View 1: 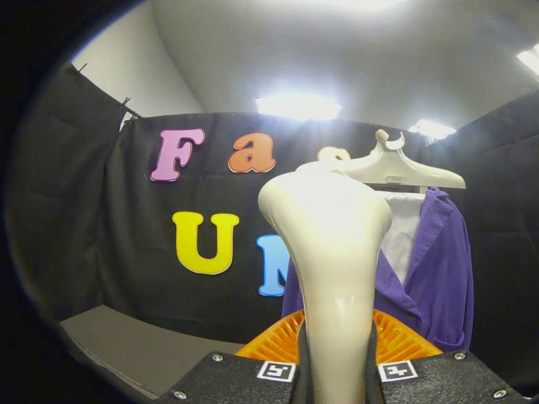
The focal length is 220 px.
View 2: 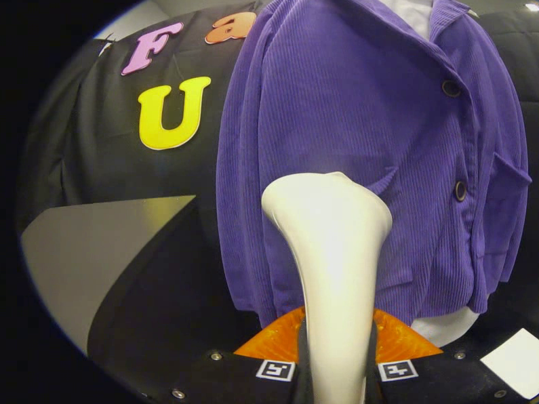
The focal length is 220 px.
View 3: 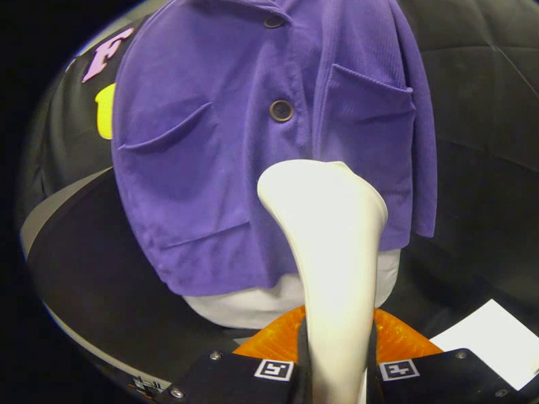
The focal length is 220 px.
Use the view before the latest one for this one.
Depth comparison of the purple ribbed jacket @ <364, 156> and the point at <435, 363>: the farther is the purple ribbed jacket @ <364, 156>.
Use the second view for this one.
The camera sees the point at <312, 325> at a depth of 98mm.
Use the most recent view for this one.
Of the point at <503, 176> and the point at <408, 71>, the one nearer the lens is the point at <408, 71>.
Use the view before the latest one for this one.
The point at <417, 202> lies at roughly 168mm from the camera.
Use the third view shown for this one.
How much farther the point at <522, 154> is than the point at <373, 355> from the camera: 143mm.
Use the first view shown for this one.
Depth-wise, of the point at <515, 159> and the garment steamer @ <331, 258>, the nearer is the garment steamer @ <331, 258>.
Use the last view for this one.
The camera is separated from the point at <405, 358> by 56mm.
